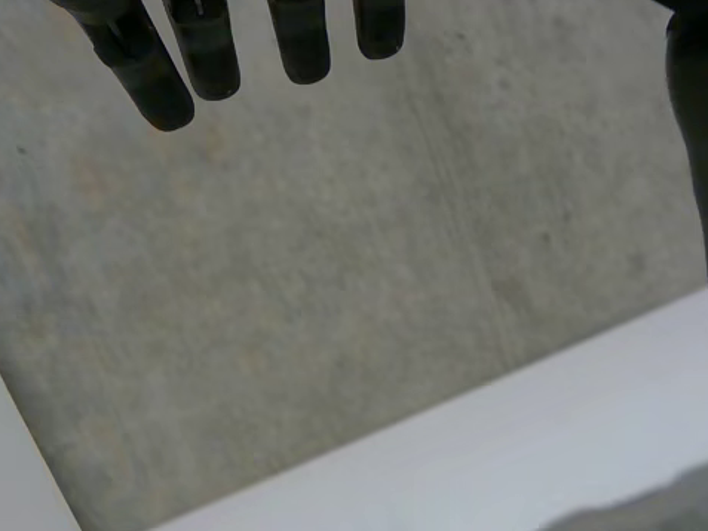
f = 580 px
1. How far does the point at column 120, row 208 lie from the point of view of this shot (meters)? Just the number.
0.689
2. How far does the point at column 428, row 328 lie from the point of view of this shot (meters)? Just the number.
0.741
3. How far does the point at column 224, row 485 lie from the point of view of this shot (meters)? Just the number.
0.736
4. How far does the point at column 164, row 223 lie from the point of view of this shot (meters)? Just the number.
0.695
